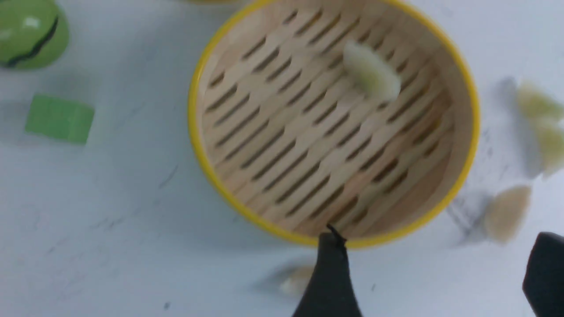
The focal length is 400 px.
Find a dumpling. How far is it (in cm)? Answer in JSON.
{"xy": [371, 75], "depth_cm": 34.4}
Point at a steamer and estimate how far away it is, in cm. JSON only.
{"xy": [201, 132], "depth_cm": 31.3}
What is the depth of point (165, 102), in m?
0.365
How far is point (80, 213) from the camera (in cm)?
34.7
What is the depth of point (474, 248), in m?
0.364
